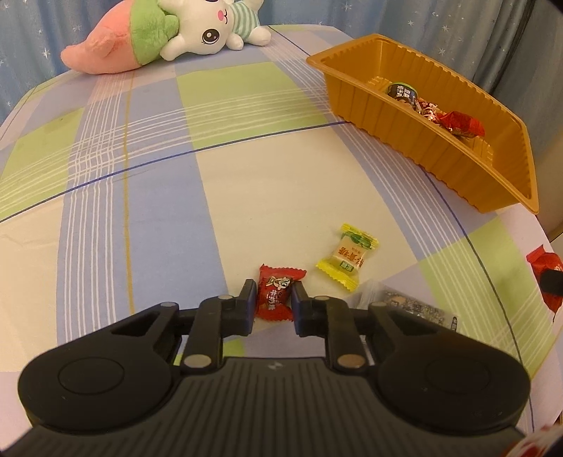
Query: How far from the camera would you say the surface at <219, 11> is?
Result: 308 millimeters
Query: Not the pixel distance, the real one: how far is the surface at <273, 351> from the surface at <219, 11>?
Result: 453 millimeters
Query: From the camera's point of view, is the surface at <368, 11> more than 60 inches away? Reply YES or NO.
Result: NO
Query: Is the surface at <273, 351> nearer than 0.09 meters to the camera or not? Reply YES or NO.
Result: NO
